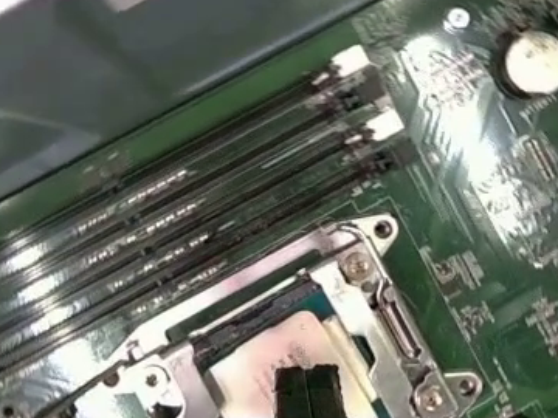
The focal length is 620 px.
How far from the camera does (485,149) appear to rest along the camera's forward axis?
194 millimetres

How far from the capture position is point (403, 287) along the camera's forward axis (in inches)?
7.68

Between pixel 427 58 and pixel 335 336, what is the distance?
91 millimetres

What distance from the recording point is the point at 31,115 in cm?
11.9

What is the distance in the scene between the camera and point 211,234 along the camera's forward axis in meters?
0.188

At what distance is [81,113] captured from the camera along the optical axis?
13.9 centimetres

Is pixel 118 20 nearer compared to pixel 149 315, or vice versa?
pixel 118 20

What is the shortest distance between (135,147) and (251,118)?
3.7cm

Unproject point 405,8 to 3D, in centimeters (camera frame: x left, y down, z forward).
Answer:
(-4.0, -6.3, 18.9)

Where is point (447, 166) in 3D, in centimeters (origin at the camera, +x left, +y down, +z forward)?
(-5.3, -1.4, 19.3)

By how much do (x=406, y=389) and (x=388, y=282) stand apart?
3.3 cm

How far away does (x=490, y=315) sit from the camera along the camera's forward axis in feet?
0.648

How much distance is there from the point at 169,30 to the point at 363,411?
13.0cm

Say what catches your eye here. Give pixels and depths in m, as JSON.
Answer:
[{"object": "cpu", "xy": [242, 397], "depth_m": 0.186}]

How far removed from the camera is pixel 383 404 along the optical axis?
7.48 inches

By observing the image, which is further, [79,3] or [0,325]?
[0,325]

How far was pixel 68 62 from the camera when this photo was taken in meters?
0.096
